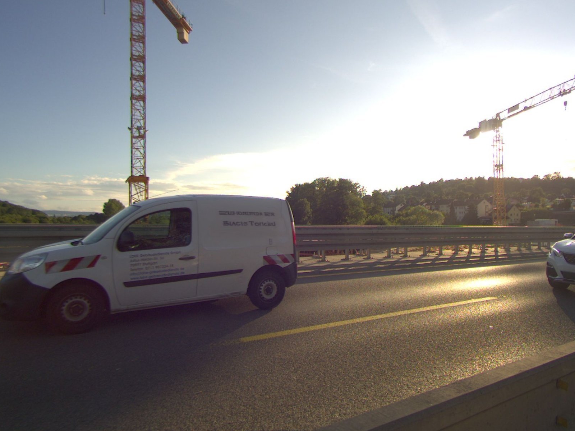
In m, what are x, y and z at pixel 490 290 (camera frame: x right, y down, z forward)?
(4.33, 1.53, 7.46)

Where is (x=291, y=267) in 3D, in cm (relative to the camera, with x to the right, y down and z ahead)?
(7, 84, 594)

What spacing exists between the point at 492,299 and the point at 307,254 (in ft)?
11.8

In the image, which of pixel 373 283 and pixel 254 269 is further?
pixel 373 283

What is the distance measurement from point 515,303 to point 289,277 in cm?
405

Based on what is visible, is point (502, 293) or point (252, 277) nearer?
point (252, 277)

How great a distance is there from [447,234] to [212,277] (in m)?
12.1

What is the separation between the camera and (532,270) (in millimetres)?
10011

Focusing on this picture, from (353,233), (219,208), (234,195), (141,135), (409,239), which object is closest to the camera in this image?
(219,208)

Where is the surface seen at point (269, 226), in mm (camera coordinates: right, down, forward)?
(-293, 182, 5814)

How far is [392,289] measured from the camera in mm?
7262

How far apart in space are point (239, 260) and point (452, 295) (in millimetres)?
4249

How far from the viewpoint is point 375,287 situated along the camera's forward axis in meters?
7.44

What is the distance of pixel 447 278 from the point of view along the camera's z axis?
8765mm

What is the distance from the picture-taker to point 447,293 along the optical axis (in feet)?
22.8

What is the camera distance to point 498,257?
44.3 ft

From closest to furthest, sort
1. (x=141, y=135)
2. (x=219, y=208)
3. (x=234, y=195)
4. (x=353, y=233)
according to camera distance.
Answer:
(x=219, y=208), (x=234, y=195), (x=353, y=233), (x=141, y=135)

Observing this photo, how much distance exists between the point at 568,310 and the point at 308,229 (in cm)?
446

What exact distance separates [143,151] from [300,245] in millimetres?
45013

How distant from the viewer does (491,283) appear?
8.02 metres

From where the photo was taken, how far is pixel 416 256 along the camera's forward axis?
1288 cm

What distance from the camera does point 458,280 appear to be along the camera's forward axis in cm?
849
